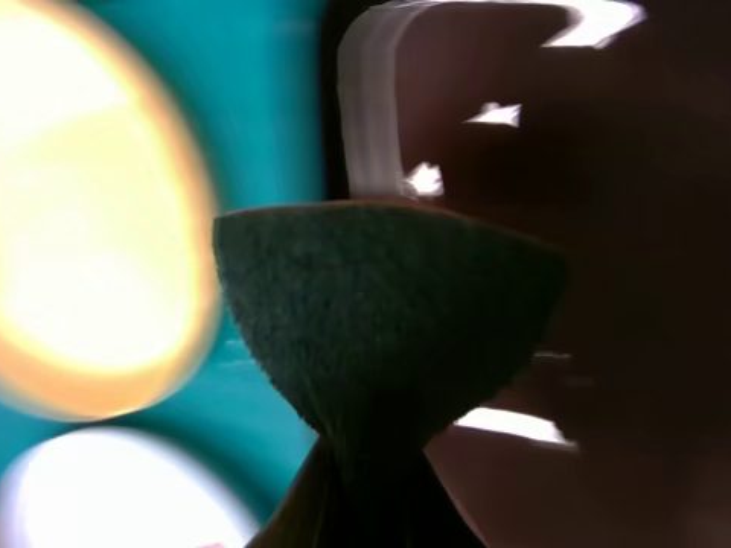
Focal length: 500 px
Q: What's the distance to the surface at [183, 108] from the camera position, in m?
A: about 0.195 metres
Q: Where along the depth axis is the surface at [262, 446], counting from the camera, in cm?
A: about 23.4 centimetres
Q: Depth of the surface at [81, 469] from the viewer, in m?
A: about 0.281 metres
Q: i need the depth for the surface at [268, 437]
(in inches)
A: about 9.1 inches
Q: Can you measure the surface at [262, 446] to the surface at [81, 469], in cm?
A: about 12.7 centimetres
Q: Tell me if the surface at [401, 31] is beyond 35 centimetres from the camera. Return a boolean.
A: false
